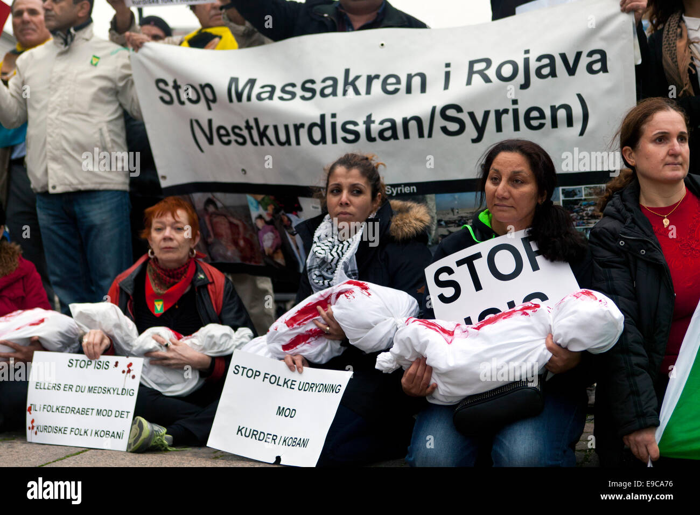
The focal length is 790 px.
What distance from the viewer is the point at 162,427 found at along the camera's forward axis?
3896mm

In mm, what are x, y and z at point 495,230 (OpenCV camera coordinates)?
(634, -116, 3428)

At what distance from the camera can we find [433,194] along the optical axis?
4625 millimetres

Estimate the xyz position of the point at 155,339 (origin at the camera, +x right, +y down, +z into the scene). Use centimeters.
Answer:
(-101, 42, 409)

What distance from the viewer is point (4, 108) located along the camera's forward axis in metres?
5.38

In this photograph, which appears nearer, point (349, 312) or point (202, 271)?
point (349, 312)

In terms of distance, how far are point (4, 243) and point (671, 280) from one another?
11.8ft

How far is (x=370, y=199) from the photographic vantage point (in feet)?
13.4

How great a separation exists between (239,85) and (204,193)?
0.74 m

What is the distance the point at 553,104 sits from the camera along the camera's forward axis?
14.2 ft

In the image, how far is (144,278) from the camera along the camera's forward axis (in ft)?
14.5

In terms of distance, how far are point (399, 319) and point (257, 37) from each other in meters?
2.61

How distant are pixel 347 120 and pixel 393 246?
1118 mm

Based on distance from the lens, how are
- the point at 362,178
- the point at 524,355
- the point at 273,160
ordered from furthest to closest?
the point at 273,160, the point at 362,178, the point at 524,355

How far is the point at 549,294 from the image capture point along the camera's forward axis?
10.4ft

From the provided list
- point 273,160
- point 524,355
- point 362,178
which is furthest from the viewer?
point 273,160

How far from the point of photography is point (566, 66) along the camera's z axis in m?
4.32

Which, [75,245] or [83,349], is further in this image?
[75,245]

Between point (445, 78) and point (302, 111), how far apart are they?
0.88 meters

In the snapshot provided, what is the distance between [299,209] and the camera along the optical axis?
4.93 meters

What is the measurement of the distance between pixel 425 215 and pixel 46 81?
2947mm

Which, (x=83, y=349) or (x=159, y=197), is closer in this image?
(x=83, y=349)

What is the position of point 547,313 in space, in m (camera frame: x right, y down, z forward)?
(0.75, 0.21, 2.98)
